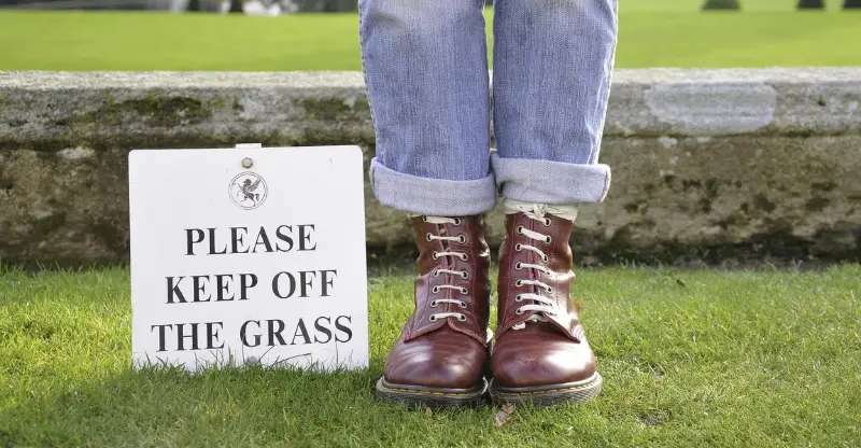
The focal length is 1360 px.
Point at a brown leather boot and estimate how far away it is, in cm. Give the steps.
Pixel: (540, 319)
Edge pixels: (530, 213), (547, 405)
Size in the image = sqrt((547 - 530)**2 + (405 - 213)**2) = 193 px
True size ~ 19.6 cm
Distance from the camera = focal length * true size / size in the image = 1360 * 19.6 / 193 = 138.1 cm
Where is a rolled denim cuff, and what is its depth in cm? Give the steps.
Pixel: (432, 193)
Edge pixels: (371, 185), (495, 201)
Size in the image = sqrt((495 - 371)**2 + (201 - 185)**2) = 125 px
True size ~ 12.7 cm
Distance from the camera = focal length * true size / size in the image = 1360 * 12.7 / 125 = 138.2 cm
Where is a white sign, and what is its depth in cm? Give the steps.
Pixel: (248, 256)
Edge pixels: (131, 243), (366, 271)
Size in the image = sqrt((366 - 131)**2 + (271 - 243)**2) = 237 px
True size ~ 25.3 cm
Distance from the camera = focal length * true size / size in the image = 1360 * 25.3 / 237 = 145.2 cm
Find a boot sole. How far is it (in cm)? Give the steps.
Pixel: (433, 395)
Edge pixels: (377, 393), (483, 397)
Size in the image = sqrt((483 - 377)**2 + (397 - 393)**2) = 106 px
True size ~ 10.5 cm
Distance from the camera = focal length * true size / size in the image = 1360 * 10.5 / 106 = 134.7 cm
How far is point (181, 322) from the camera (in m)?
1.434
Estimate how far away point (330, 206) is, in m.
1.468
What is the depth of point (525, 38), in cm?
137.1
